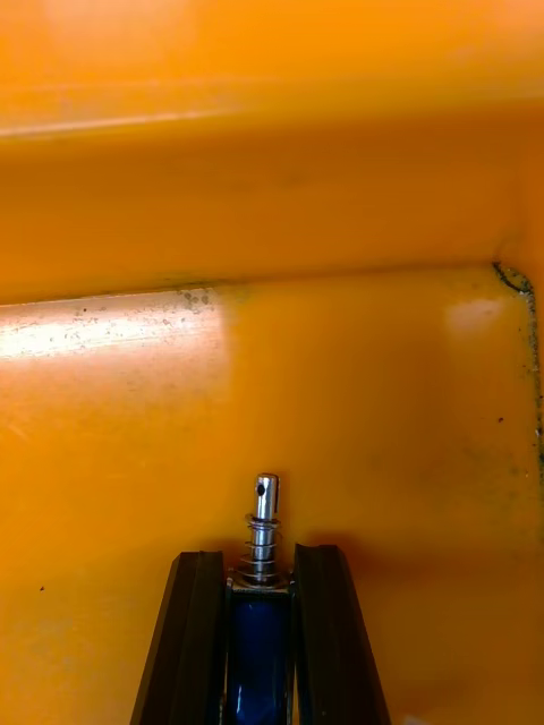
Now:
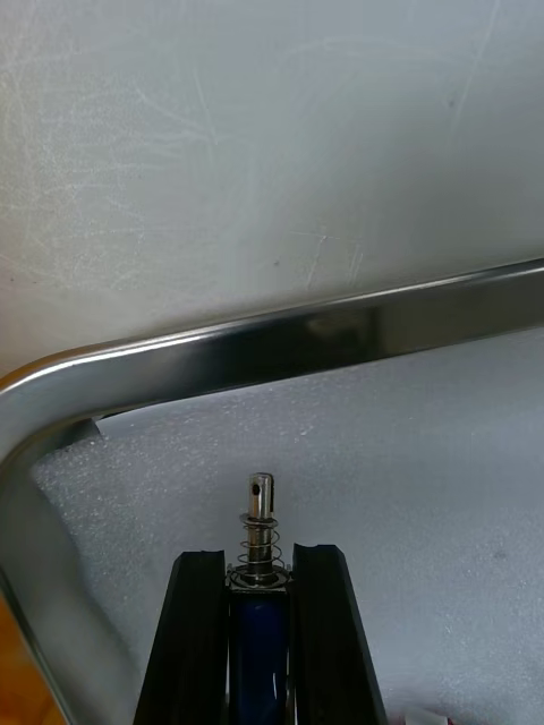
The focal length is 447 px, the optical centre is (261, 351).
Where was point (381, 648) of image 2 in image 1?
out of view
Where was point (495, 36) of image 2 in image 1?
out of view
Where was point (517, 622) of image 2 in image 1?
out of view
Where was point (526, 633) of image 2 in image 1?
out of view
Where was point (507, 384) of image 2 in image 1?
out of view
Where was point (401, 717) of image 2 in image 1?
out of view
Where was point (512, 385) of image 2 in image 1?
out of view
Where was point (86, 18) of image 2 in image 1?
out of view
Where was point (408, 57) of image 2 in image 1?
out of view
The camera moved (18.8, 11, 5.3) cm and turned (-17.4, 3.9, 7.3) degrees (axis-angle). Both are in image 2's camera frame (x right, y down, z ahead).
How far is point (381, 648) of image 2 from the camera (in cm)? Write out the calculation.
In image 1: out of view, so can't triangulate
Estimated depth ≈ 13.2 cm
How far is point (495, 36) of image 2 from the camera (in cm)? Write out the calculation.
In image 1: out of view, so can't triangulate
Estimated depth ≈ 9.0 cm
